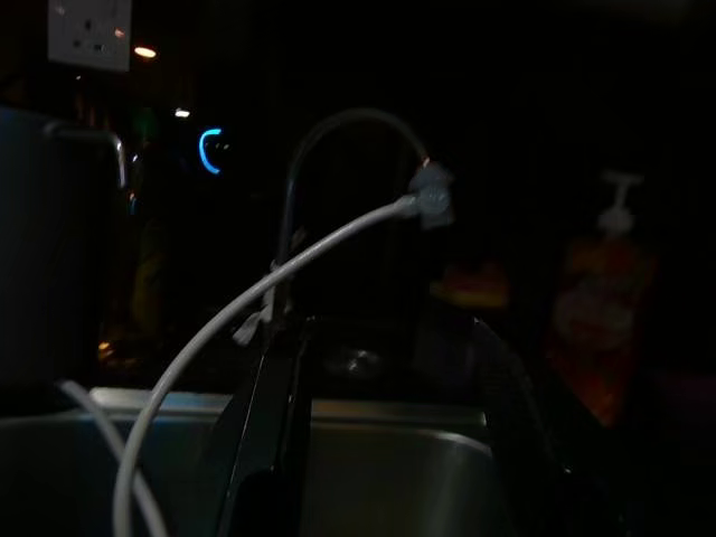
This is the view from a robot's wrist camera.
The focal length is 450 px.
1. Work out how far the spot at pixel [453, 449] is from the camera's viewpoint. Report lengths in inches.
19.4
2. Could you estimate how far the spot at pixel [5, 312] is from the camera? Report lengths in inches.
15.3
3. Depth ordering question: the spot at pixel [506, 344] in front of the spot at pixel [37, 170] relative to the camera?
yes
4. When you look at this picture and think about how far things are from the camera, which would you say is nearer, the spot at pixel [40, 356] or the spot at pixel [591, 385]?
spot at pixel [40, 356]
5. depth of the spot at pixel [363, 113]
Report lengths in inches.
17.9
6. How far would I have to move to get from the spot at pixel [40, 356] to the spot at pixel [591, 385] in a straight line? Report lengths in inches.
21.8
